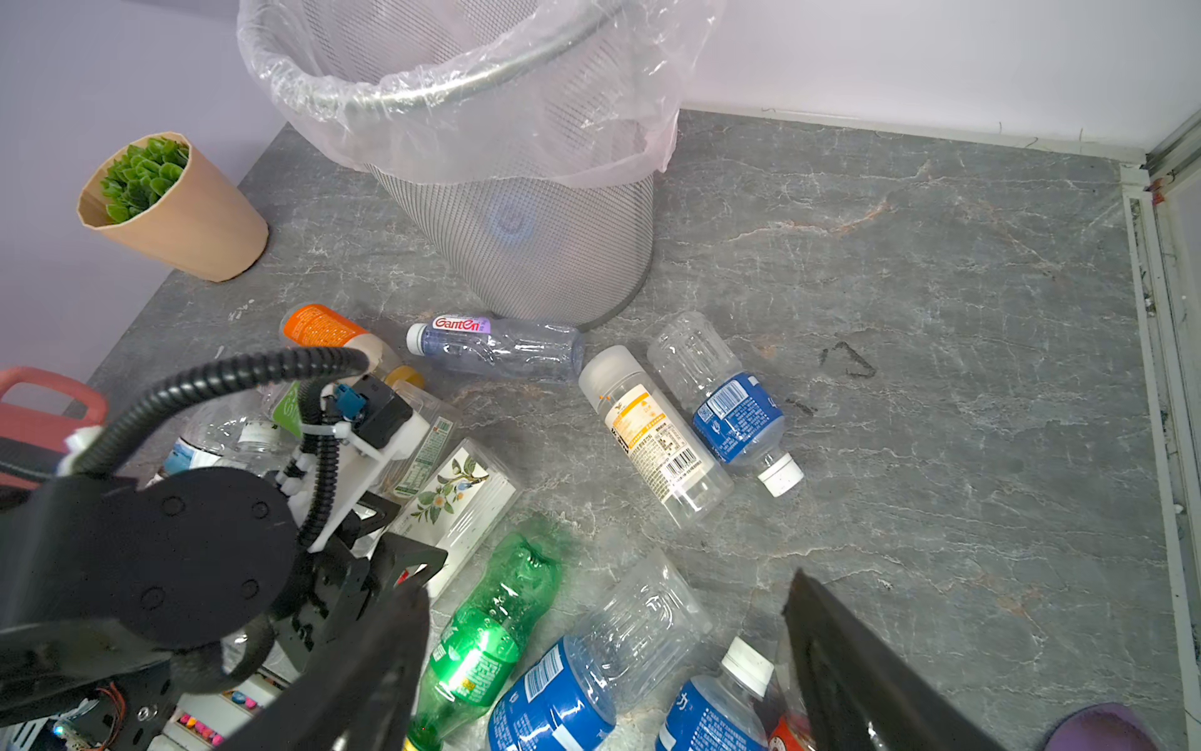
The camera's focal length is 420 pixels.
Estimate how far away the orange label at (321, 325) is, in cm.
42.0
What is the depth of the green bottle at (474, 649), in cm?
30.8
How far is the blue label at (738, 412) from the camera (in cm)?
33.3
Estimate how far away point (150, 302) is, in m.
0.58
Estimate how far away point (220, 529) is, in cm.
15.8
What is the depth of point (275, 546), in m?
0.17
